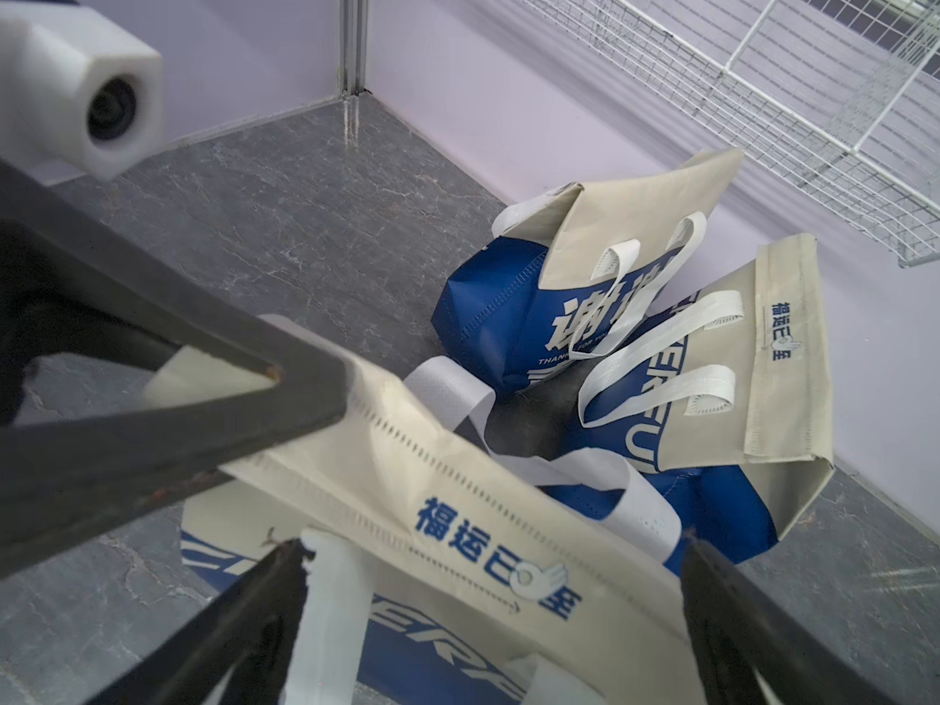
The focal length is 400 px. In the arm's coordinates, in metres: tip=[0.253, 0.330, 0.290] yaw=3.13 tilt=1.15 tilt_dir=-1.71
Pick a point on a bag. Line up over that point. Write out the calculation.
Bag: at (551, 295)
Spot straight below the gripper: (484, 573)
Error right in the image ≈ 0.068 m
Error up in the image ≈ 0.184 m
Image right, in the arm's axes = (cos(yaw), sin(yaw)) = (cos(3.13), sin(3.13)) = (-1.000, 0.012)
Image up, in the arm's axes = (-sin(yaw), cos(yaw)) = (-0.012, -1.000)
Move = error right × image right + error up × image up = 0.068 × (-1.000, 0.012) + 0.184 × (-0.012, -1.000) = (-0.070, -0.183) m
New position = tip + move = (0.253, 0.330) + (-0.070, -0.183) = (0.183, 0.147) m
Distance to move = √((-0.070)² + (-0.183)²) = 0.196 m
Lined up before moving (within 0.02 m)? 0.196 ≥ 0.02, so no
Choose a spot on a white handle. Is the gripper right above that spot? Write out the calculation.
White handle: at (707, 383)
Spot straight below the gripper: (484, 573)
Error right in the image ≈ 0.155 m
Error up in the image ≈ 0.115 m
Image right, in the arm's axes = (cos(yaw), sin(yaw)) = (cos(3.13), sin(3.13)) = (-1.000, 0.012)
Image up, in the arm's axes = (-sin(yaw), cos(yaw)) = (-0.012, -1.000)
Move = error right × image right + error up × image up = 0.155 × (-1.000, 0.012) + 0.115 × (-0.012, -1.000) = (-0.156, -0.113) m
New position = tip + move = (0.253, 0.330) + (-0.156, -0.113) = (0.097, 0.217) m
Distance to move = √((-0.156)² + (-0.113)²) = 0.193 m
Lined up (within 0.02 m)? 0.193 ≥ 0.02, so no
